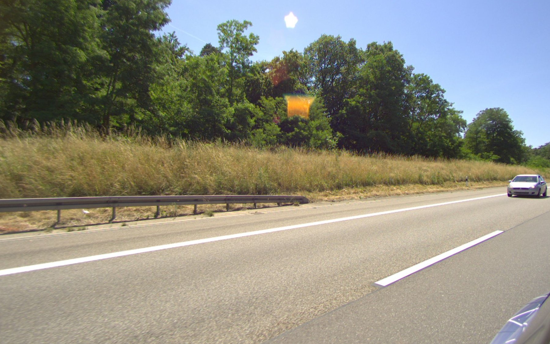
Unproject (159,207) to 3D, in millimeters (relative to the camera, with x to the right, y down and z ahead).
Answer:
(-3755, 1119, 9903)

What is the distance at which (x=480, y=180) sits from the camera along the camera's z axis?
36292 millimetres

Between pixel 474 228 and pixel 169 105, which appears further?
pixel 169 105

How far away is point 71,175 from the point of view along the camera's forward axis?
32.5ft

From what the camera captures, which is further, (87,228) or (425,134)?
(425,134)

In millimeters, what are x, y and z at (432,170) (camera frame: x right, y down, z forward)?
(15083, -127, 29013)

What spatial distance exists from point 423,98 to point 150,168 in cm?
6106

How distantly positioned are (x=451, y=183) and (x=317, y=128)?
15.6m

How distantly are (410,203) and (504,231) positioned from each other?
6840mm

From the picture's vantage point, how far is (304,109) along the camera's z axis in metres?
39.4

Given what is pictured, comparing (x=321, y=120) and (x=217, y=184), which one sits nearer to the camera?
(x=217, y=184)

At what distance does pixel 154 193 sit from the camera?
11.5 m

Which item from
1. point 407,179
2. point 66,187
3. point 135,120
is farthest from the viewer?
point 407,179

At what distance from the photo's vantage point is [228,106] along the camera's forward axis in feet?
82.5

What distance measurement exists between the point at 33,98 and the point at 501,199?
87.1ft

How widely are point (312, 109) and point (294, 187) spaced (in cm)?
2226

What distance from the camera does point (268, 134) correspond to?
105 ft

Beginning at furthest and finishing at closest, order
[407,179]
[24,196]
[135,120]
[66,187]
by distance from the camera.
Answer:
[407,179] → [135,120] → [66,187] → [24,196]

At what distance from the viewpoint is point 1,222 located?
24.5 feet

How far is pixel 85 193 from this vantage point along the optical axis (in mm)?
9971

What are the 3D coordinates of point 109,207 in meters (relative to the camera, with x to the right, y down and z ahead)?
(-5.12, 1.05, 9.41)

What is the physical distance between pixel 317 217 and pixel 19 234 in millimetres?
7893

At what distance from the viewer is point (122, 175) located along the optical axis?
1106 centimetres
